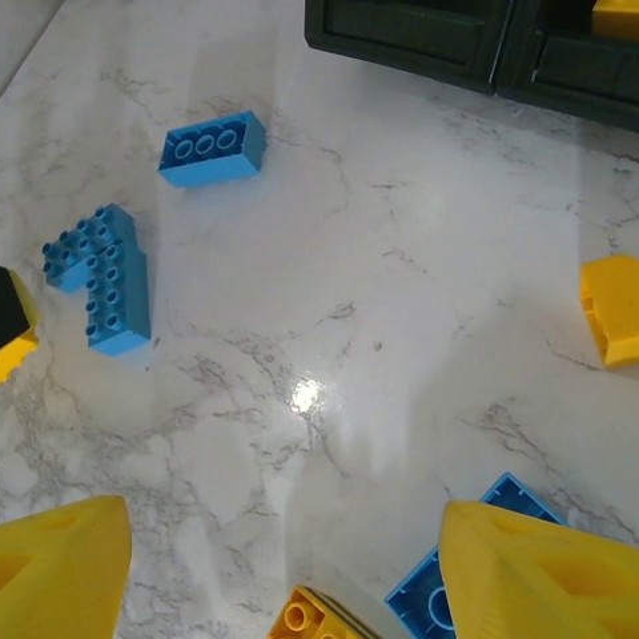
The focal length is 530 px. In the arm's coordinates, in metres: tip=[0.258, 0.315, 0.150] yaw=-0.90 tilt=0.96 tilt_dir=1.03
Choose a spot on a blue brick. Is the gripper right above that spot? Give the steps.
Blue brick: pixel (424, 594)
Where the gripper would land: (444, 549)
Error right in the picture ≈ -0.005 m
Error up in the picture ≈ -0.015 m
Picture right, in the arm's axes = (cos(yaw), sin(yaw)) = (cos(-0.90), sin(-0.90)) = (0.622, -0.783)
Picture up, in the arm's axes = (-sin(yaw), cos(yaw)) = (0.783, 0.622)
Move = error right × picture right + error up × picture up = -0.005 × (0.622, -0.783) + (-0.015) × (0.783, 0.622) = (-0.015, -0.005) m
Goal = tip + move = (0.258, 0.315) + (-0.015, -0.005) = (0.243, 0.310) m
Length of the move = √((-0.015)² + (-0.005)²) = 0.016 m
Lined up (within 0.02 m)? 0.016 < 0.02, so yes
